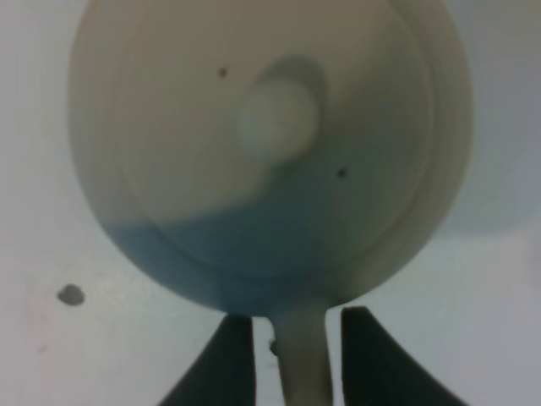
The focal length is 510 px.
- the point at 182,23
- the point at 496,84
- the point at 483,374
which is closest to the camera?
the point at 182,23

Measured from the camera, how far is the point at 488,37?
16.0 cm

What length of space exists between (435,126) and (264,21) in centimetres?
6.2

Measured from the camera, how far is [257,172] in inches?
6.13

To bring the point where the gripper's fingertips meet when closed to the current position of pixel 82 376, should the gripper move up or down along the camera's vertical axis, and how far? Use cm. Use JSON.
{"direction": "down", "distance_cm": 3.0}

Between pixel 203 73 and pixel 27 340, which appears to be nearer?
pixel 203 73

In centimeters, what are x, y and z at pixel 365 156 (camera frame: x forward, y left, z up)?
(15.8, -2.9, 1.5)

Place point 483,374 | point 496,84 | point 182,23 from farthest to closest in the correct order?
1. point 483,374
2. point 496,84
3. point 182,23

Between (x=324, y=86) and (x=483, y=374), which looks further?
(x=483, y=374)

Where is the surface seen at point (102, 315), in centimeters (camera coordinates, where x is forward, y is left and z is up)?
(17.5, 5.7, -3.7)

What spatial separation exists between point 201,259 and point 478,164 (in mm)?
94

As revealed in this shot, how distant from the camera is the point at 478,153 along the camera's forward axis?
16.8cm

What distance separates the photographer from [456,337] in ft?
0.603

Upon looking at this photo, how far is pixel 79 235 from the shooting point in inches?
6.61

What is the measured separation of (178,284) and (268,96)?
6.8 centimetres

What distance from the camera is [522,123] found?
0.547 ft

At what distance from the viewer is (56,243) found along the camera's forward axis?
168mm

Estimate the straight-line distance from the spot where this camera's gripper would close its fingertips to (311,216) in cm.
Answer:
4.9

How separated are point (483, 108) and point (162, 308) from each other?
124 mm

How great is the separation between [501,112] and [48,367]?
17.3 centimetres

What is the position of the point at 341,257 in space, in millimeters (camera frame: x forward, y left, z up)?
(166, -22, -17)

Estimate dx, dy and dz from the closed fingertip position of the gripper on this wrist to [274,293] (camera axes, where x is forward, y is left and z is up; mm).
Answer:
(44, 2, 1)

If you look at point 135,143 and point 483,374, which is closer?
point 135,143

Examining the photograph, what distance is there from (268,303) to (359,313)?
0.058 metres

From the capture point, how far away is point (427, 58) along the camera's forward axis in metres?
0.154

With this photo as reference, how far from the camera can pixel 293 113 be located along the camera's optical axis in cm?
15.3

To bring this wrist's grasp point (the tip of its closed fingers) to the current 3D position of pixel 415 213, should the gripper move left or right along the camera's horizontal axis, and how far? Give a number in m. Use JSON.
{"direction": "right", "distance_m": 0.044}
